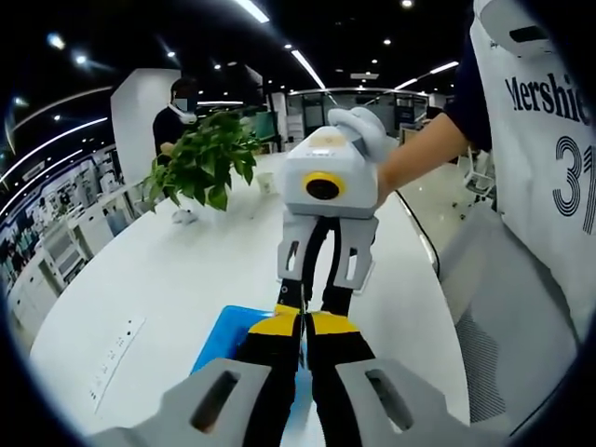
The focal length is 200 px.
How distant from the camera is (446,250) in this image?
320 mm

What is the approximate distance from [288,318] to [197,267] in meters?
0.40

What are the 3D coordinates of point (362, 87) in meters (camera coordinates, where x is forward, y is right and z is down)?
(4.827, 1.900, -4.301)

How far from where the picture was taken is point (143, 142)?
2190 mm

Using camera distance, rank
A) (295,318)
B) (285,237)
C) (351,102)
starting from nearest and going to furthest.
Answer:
(295,318) < (285,237) < (351,102)

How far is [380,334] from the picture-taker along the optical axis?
0.797 feet

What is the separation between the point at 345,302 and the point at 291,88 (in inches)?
263.07

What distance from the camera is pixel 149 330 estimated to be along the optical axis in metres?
0.25

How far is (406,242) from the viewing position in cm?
42.2

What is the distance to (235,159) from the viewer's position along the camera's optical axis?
0.50 meters

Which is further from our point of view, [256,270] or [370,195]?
[256,270]

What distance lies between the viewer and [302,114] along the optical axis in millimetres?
5584

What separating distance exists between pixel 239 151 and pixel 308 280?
0.46 meters

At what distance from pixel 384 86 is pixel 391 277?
661.8cm

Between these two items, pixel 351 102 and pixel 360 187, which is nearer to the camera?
pixel 360 187

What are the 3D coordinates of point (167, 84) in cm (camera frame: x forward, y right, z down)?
(215.8, -237.1, -247.3)

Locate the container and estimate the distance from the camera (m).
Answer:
[224,341], 0.235 m

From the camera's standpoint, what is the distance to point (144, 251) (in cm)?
49.7
